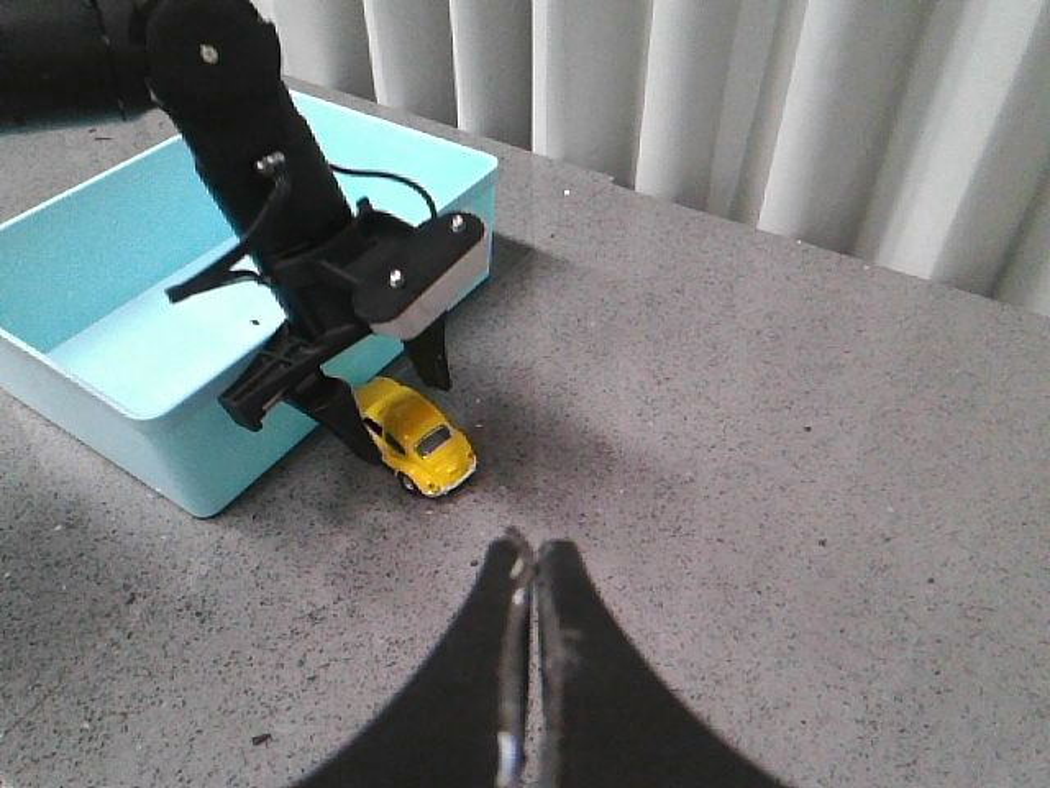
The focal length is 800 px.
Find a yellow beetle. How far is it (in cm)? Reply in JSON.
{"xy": [424, 450], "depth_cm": 48.5}
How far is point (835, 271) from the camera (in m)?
0.657
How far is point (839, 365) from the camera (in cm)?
57.8
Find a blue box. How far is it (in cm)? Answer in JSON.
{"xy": [128, 370], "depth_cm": 58.1}
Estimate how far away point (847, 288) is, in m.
0.641
